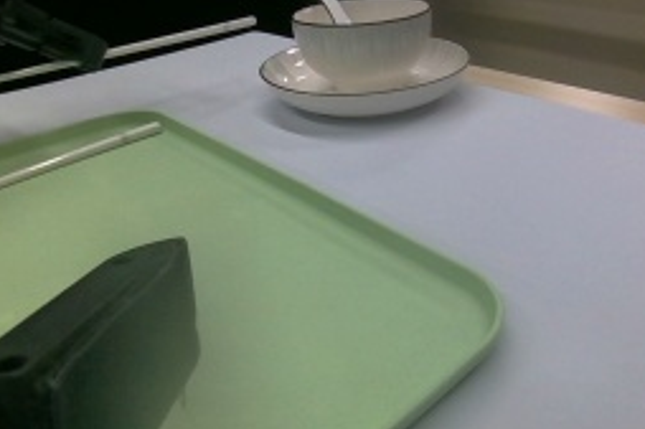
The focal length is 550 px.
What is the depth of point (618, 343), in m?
0.226
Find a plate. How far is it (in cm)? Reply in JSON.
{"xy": [422, 92], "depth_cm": 41.8}
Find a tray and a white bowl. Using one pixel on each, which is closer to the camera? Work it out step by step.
Tray: at (351, 321), depth ≈ 23.8 cm
White bowl: at (366, 52), depth ≈ 42.1 cm
Compare the depths: 23.8 < 42.1
Answer: tray
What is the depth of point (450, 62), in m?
0.471
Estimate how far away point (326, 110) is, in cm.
42.0
